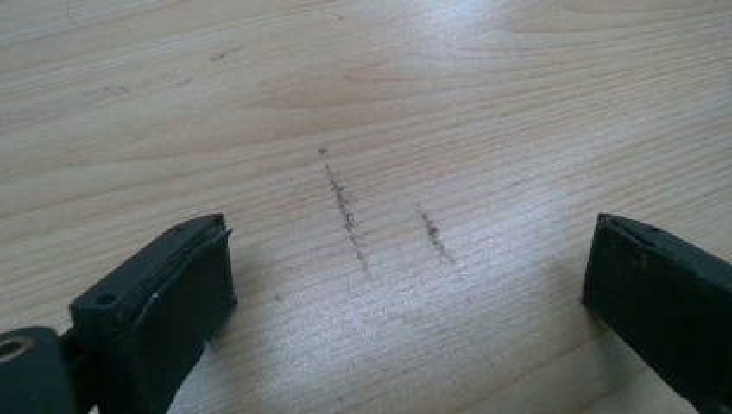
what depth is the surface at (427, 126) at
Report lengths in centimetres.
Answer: 12.2 cm
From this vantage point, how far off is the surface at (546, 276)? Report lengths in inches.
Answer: 3.9 in
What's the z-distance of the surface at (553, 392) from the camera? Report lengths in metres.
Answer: 0.088 m
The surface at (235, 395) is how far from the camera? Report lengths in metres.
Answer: 0.088 m
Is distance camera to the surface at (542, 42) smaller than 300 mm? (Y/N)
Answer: Y
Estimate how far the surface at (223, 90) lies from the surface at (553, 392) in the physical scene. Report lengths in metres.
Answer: 0.133 m
